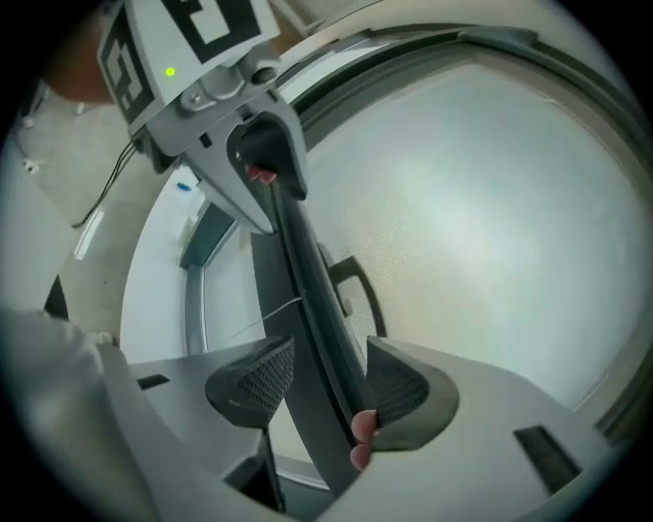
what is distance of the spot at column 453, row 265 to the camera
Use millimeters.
170 millimeters
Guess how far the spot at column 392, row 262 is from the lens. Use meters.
0.215 meters
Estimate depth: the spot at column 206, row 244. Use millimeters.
575 millimeters
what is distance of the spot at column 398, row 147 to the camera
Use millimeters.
245 millimeters
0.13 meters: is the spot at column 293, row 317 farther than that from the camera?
yes
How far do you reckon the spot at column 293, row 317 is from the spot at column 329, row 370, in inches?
3.0 inches
